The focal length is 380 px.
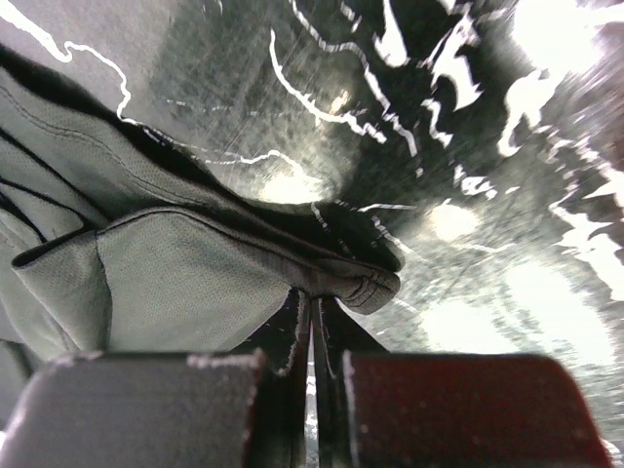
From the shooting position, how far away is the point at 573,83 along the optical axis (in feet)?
0.282

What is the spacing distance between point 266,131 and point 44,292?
5.37 inches

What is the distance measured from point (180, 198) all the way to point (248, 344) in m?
0.073

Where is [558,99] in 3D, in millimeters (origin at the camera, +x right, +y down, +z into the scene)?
(57, -33, 89)

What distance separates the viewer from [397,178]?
11.4cm

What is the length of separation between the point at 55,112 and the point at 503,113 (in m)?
0.141

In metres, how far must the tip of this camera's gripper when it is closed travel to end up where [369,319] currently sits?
0.030

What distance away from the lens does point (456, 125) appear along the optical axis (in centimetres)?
9.9

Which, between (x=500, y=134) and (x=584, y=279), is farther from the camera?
(x=584, y=279)

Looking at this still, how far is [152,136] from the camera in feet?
0.416

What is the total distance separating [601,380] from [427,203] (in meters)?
0.106

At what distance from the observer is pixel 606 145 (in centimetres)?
9.3

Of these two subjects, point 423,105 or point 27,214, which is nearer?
point 423,105

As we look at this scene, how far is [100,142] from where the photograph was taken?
132 mm

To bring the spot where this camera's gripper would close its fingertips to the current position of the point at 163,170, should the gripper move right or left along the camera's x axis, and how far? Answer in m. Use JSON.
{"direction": "left", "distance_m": 0.051}

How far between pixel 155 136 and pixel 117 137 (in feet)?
0.046

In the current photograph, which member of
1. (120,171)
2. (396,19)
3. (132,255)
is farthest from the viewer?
(132,255)

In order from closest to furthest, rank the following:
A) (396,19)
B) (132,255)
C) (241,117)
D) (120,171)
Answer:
(396,19) < (241,117) < (120,171) < (132,255)

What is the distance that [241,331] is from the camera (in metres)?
0.170

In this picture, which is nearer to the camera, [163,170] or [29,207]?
[163,170]

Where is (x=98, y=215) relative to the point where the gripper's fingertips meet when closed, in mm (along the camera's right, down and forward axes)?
(-89, -29, 9)

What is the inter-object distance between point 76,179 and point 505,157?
153 mm

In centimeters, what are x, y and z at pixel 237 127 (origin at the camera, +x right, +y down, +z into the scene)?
(-2.4, -3.4, 11.6)

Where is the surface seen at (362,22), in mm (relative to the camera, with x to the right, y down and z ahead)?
(11, -51, 89)

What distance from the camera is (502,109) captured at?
93mm

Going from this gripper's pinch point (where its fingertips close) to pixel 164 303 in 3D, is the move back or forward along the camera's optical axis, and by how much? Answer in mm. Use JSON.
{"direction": "forward", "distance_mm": 25}

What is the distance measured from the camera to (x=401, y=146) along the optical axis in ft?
0.350
